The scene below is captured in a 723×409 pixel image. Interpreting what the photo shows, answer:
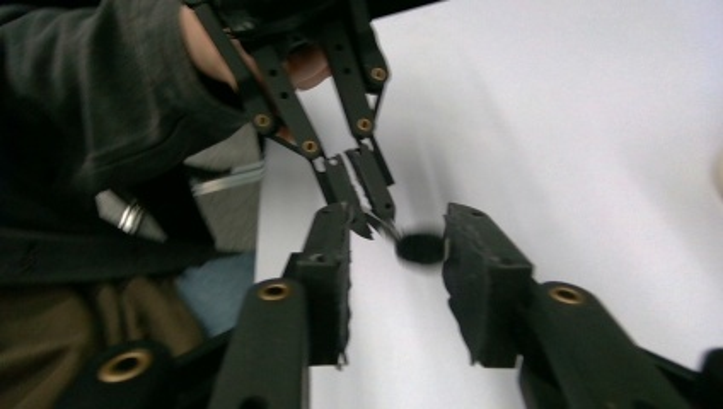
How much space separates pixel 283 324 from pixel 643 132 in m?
0.311

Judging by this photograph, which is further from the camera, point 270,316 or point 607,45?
point 607,45

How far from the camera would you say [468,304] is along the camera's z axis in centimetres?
8.0

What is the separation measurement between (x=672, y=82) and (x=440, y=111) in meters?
0.181

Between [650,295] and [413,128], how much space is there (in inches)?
8.18

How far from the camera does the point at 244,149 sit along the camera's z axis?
1477 mm

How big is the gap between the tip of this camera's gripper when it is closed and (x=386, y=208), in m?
0.058

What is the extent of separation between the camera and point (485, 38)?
1.279 feet

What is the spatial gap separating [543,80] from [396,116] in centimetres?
13.4

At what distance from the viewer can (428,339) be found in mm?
216

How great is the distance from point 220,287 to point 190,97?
0.701ft

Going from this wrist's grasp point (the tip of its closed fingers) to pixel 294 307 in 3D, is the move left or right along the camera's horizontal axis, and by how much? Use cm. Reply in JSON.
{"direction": "left", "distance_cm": 2.1}

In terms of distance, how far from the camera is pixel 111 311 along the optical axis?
0.321m

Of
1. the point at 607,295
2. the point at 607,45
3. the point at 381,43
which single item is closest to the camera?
the point at 607,295

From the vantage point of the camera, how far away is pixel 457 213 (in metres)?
0.091

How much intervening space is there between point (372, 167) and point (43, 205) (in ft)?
1.079

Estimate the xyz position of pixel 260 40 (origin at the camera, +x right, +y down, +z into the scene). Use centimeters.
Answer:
(-4.4, -7.2, 16.1)

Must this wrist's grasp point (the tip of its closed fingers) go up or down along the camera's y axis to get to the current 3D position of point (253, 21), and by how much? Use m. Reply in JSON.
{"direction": "up", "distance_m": 0.082}

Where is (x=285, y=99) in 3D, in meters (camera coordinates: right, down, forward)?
(-0.034, -0.047, 0.165)

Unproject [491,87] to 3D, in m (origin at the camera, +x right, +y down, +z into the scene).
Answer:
(0.120, -0.107, 0.340)

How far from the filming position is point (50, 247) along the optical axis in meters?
0.317

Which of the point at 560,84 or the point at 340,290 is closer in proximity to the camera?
the point at 340,290

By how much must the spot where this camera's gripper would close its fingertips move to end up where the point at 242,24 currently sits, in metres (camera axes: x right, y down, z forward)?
(-0.058, -0.081, 0.040)

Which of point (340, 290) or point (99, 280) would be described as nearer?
point (340, 290)

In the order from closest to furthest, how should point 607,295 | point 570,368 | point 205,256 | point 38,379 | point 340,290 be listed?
1. point 570,368
2. point 340,290
3. point 607,295
4. point 38,379
5. point 205,256

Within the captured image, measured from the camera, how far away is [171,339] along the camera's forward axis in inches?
12.50

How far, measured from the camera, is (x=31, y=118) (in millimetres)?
290
